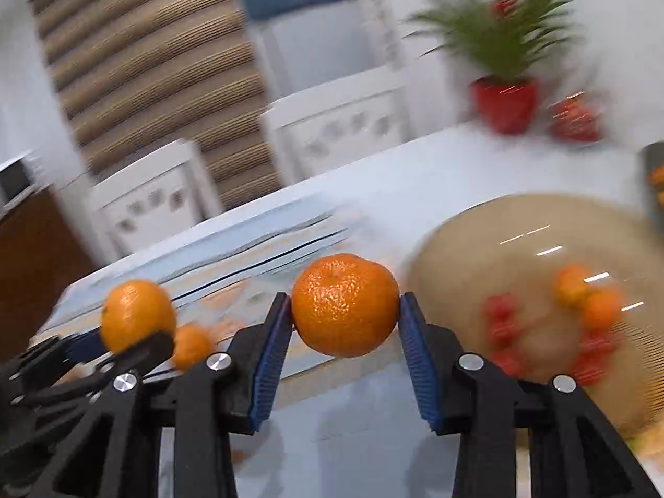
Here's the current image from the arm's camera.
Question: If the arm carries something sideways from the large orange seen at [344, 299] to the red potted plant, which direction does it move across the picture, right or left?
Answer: right

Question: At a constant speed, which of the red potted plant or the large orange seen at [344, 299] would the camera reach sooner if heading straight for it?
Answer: the large orange

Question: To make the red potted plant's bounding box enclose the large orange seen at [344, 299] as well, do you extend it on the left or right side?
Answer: left

